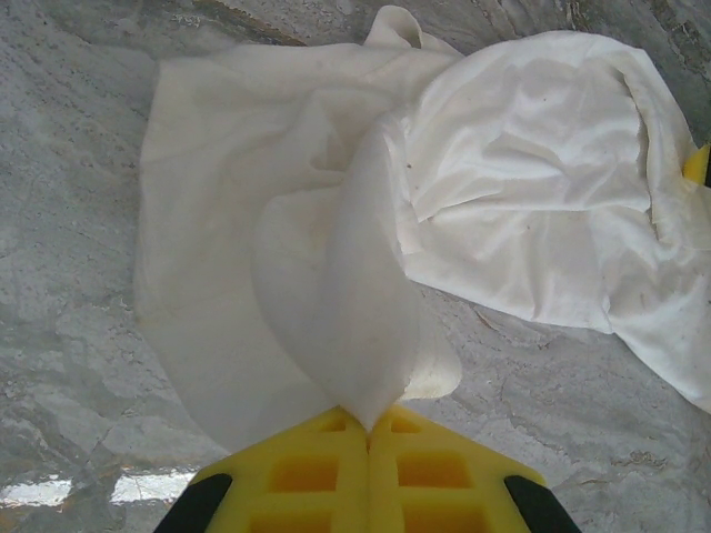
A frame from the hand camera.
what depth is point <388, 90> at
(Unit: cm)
25.4cm
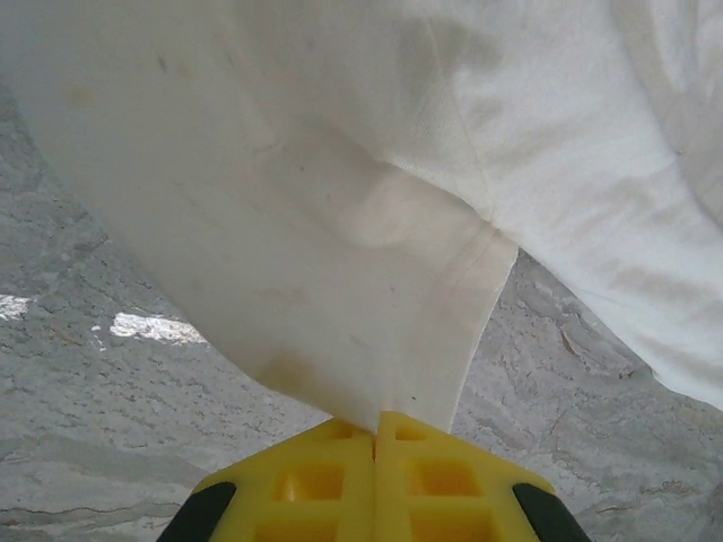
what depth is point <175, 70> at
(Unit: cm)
11.6cm
